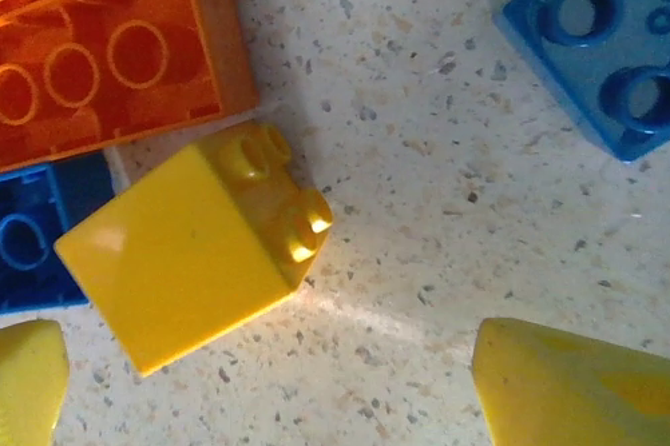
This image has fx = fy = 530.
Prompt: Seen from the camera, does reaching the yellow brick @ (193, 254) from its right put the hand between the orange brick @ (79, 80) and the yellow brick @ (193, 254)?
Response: No.

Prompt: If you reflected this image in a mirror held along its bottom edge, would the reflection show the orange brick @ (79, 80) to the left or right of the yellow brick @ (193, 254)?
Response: Left.

